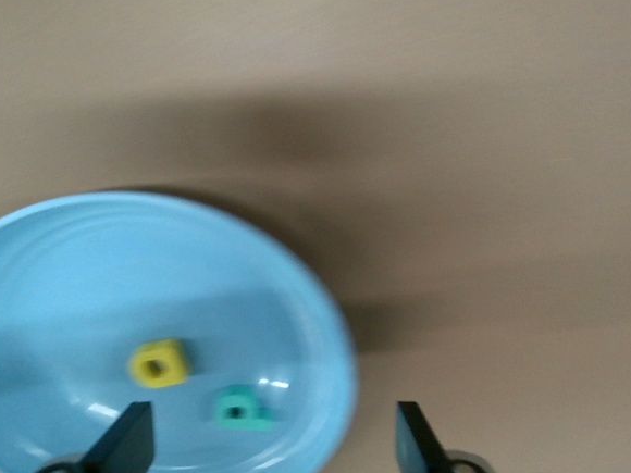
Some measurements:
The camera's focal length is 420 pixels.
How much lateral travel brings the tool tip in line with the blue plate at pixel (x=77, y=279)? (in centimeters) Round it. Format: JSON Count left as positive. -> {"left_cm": 10}
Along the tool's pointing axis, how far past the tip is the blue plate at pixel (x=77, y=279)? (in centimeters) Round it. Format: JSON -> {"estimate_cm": 4}
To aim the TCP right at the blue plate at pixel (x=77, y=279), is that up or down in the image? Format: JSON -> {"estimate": "up"}
